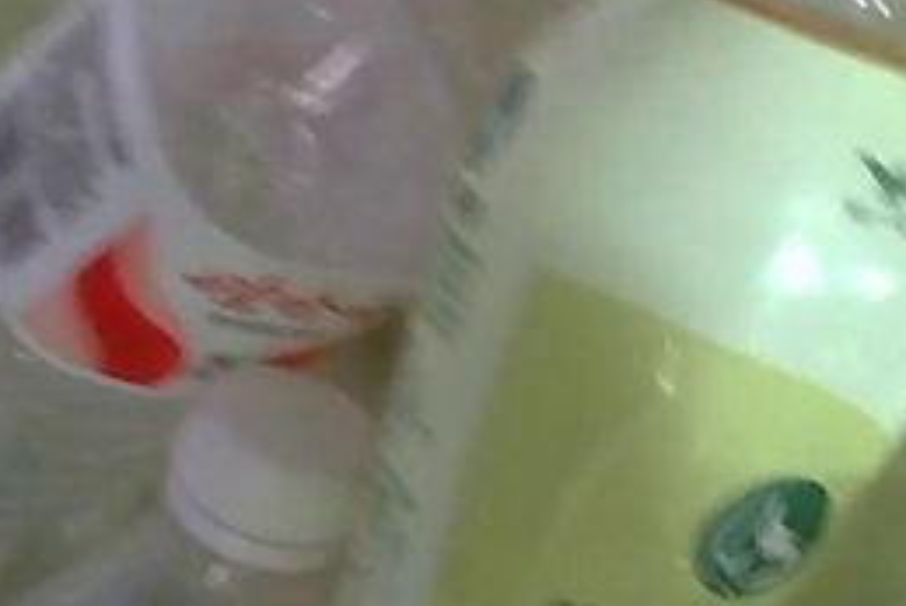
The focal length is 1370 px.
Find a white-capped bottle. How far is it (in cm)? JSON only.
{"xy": [690, 310], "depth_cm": 14.1}
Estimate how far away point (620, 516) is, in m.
0.147
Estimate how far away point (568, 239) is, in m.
0.143
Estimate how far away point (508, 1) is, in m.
0.187
